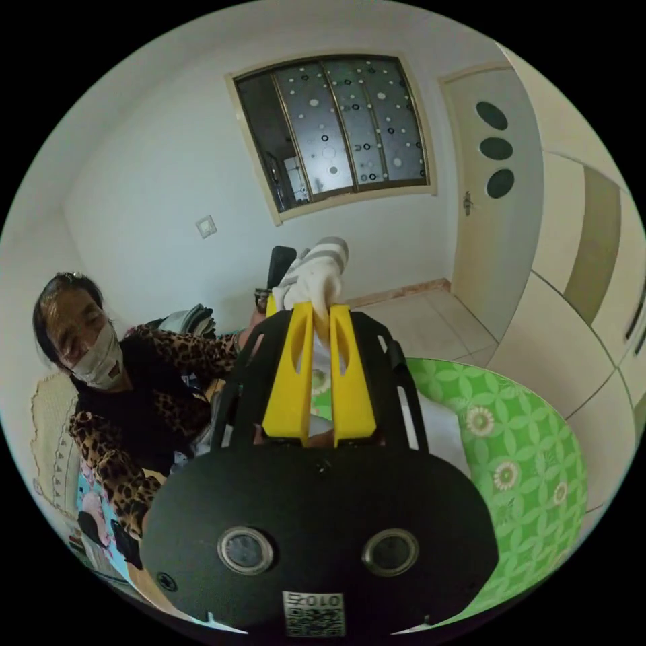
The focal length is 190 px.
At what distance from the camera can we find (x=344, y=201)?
1.397 m

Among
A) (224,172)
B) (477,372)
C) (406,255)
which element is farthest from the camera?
(406,255)

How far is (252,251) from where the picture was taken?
1.598 m

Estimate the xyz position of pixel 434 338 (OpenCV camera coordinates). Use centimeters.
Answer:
(94.4, 8.2, 144.0)

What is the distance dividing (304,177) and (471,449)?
1873 millimetres

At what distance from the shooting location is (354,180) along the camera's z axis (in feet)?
4.260

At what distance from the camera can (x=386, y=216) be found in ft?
4.786

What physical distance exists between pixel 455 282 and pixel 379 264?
86.0 cm

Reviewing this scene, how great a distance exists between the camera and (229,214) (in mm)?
1364

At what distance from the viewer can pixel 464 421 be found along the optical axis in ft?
0.912

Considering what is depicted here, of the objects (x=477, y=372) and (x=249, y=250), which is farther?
(x=249, y=250)

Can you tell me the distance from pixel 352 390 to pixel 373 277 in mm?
1919

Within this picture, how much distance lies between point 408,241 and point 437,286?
0.669 metres

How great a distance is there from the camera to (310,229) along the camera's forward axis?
1.520 m

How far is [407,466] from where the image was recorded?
0.044 meters

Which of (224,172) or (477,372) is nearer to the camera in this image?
(477,372)

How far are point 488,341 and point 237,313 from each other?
99.27 inches

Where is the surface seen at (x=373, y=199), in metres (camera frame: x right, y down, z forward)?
(0.431, -1.124, 1.379)

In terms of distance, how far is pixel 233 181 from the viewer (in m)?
1.185

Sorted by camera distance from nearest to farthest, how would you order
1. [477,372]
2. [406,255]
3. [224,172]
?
[477,372]
[224,172]
[406,255]

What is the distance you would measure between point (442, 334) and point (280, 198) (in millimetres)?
1819

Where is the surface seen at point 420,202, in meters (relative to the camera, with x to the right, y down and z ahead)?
(0.886, -1.159, 1.359)

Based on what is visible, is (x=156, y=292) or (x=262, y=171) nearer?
(x=262, y=171)
